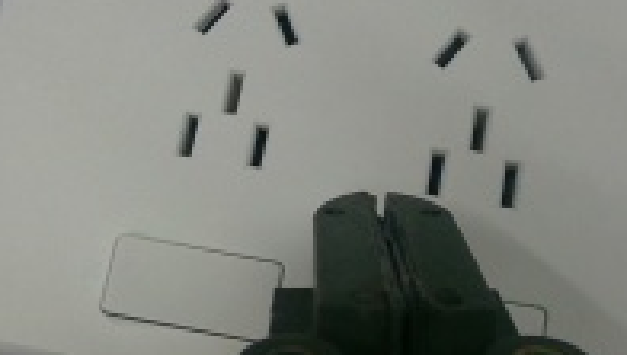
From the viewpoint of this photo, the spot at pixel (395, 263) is 86 millimetres away.
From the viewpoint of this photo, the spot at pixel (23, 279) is 121 millimetres away.
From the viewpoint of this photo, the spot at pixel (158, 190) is 124 millimetres away.
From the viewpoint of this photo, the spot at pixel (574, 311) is 113 millimetres away.
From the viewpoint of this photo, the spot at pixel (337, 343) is 76 millimetres away.
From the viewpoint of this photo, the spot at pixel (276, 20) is 131 millimetres away.
